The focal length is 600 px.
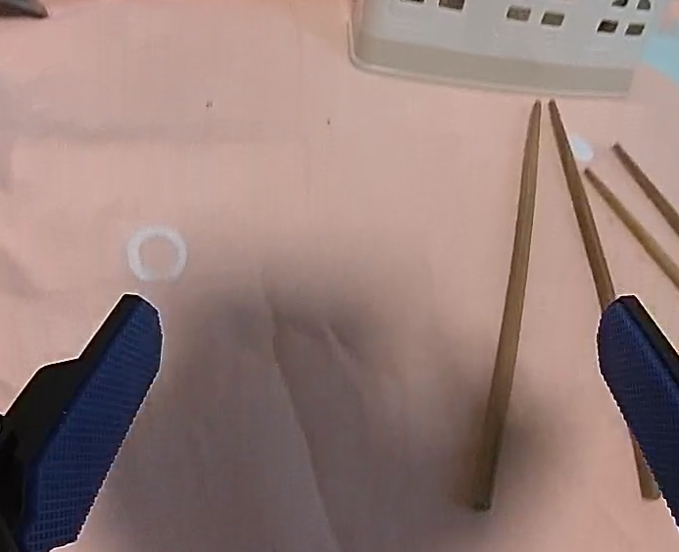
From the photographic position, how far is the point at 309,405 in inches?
8.56

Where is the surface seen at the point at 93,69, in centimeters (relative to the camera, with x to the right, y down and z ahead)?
(-13.8, -10.7, 29.9)

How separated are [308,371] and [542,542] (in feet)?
0.35

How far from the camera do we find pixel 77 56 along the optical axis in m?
0.30

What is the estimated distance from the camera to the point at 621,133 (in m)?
0.34

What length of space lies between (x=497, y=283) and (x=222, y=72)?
186mm

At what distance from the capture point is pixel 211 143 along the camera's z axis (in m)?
0.28

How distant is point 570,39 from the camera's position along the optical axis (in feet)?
1.04

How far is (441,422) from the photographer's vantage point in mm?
220

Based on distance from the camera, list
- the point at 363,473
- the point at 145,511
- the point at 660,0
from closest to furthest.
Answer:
the point at 145,511, the point at 363,473, the point at 660,0

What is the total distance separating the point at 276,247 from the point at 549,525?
15.6cm

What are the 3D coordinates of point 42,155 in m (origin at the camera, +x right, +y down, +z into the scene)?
(-0.141, -0.050, 0.257)

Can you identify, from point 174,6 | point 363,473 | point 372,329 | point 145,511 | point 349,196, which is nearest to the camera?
point 145,511

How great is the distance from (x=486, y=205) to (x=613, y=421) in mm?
121

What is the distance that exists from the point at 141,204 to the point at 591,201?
22.4 cm

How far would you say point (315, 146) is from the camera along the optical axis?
0.960 feet

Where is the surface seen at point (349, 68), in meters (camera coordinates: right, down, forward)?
(0.005, -0.120, 0.335)

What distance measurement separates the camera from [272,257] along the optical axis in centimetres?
25.2

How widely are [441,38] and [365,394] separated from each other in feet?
0.68

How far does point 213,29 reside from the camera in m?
0.34

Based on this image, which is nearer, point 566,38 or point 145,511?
point 145,511

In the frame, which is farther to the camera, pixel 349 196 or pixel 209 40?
pixel 209 40

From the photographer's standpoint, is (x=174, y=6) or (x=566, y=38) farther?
(x=174, y=6)
